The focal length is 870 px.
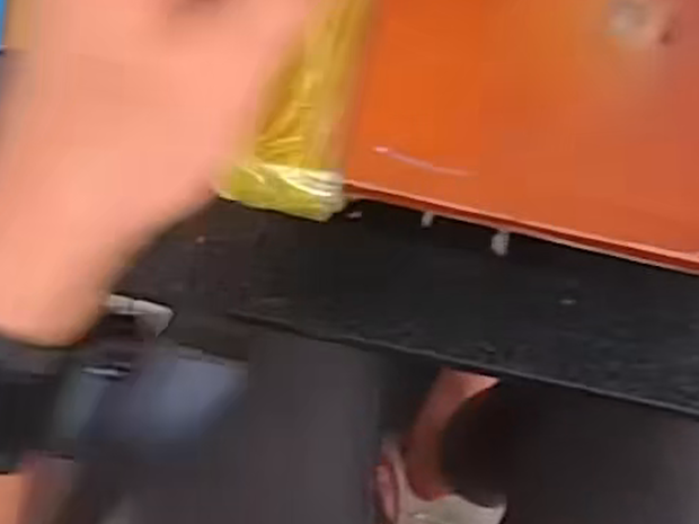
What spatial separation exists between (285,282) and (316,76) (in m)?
0.132

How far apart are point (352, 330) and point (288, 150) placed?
135 millimetres

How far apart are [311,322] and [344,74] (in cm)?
13.7

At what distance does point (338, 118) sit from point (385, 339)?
5.31 inches

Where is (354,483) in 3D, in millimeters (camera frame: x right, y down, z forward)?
(1, 125, 530)

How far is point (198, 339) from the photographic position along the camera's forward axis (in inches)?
15.70

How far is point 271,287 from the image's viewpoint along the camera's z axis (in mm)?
410

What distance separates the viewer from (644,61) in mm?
326

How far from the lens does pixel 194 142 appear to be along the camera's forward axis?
8.50 inches

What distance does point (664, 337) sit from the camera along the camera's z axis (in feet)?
1.332

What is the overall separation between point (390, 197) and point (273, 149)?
0.144 ft

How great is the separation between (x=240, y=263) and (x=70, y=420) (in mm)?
176

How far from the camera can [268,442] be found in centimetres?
53.3

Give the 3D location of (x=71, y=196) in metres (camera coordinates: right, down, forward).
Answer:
(-0.068, -0.016, 0.206)

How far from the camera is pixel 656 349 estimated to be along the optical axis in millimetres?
405

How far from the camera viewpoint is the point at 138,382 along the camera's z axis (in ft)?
0.795

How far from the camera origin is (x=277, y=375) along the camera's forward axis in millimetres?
537

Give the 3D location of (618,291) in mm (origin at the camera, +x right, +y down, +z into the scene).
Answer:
(120, 11, 407)
